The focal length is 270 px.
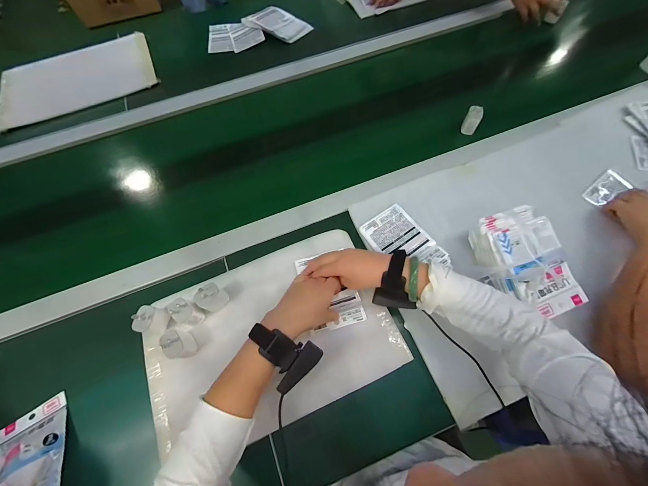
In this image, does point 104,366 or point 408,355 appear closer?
point 408,355

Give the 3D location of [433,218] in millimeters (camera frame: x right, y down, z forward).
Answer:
(223, -51, 550)

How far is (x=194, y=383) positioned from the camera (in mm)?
425

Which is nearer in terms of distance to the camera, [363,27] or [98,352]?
[98,352]

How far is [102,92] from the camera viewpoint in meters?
0.730

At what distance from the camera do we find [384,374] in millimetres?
432

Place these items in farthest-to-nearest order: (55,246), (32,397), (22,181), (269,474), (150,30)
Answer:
(150,30), (55,246), (22,181), (32,397), (269,474)

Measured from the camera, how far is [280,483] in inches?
15.14

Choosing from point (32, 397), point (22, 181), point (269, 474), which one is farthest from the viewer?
point (22, 181)

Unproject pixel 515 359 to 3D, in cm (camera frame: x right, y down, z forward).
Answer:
(23.7, 14.4, 33.6)

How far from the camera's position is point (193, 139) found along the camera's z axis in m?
0.751

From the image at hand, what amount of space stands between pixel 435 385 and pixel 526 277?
0.216 metres

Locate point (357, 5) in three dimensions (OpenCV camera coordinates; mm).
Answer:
(106, -747, 856)

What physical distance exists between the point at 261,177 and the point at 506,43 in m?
0.860

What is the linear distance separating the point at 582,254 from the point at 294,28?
3.034 feet

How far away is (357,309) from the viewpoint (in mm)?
465

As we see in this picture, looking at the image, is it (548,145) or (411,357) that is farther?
(548,145)

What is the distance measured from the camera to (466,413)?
39.6 cm

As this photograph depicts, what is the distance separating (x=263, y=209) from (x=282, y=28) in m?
0.533

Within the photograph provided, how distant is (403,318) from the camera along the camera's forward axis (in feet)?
1.509

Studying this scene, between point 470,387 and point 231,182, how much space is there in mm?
757

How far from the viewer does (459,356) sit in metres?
0.418

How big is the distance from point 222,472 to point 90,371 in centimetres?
51.9
